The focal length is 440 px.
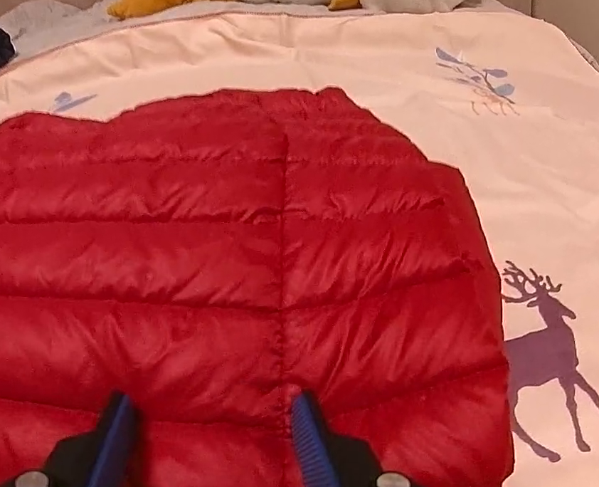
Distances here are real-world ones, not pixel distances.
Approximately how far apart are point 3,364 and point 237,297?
0.077 meters

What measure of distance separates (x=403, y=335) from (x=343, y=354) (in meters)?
0.019

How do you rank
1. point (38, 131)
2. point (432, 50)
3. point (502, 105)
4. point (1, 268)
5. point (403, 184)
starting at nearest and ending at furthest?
1. point (1, 268)
2. point (403, 184)
3. point (38, 131)
4. point (502, 105)
5. point (432, 50)

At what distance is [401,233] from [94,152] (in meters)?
0.133

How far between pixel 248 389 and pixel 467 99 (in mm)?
429

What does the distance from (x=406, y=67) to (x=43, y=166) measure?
0.498 metres

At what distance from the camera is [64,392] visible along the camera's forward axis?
0.109 metres

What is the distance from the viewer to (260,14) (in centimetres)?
60.5

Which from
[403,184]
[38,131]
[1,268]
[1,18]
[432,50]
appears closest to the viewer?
[1,268]

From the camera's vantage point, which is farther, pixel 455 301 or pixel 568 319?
pixel 568 319

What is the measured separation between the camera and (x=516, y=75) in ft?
1.777

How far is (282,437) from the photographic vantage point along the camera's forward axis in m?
0.113

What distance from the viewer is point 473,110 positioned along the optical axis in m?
0.416

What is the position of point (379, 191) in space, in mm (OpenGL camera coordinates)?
(32, 21, -173)

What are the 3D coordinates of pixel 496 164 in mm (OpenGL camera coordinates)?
(159, 64, -322)

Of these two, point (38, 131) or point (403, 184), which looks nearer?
point (403, 184)

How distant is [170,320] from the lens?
4.90 inches

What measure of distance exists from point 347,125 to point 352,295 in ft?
0.395

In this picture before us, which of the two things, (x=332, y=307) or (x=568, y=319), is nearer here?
(x=332, y=307)

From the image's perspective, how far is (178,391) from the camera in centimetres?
11.4

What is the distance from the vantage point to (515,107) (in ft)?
1.421

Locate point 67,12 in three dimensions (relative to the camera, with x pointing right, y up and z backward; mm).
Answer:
(-707, 788, -1146)

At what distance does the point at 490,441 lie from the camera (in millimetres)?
105
